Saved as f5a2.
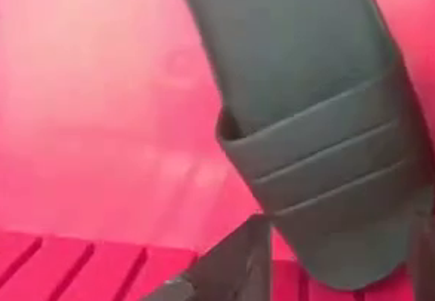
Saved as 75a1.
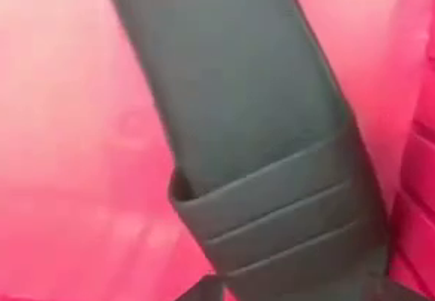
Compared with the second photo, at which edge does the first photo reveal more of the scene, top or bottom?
bottom
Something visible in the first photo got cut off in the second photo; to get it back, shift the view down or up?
down
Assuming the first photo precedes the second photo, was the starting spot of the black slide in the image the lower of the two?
no
